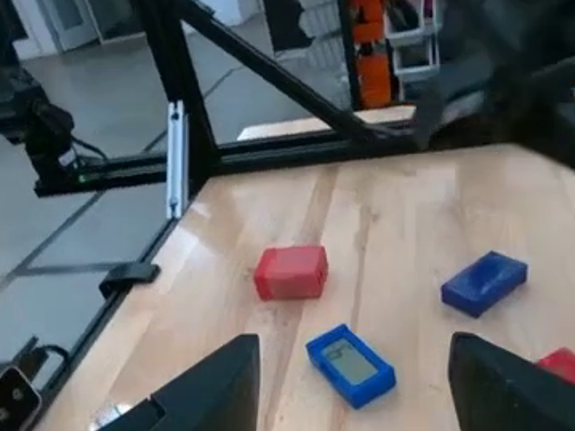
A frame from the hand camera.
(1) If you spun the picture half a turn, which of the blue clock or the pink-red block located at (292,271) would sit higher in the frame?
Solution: The blue clock
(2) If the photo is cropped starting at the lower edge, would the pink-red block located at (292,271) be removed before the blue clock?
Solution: No
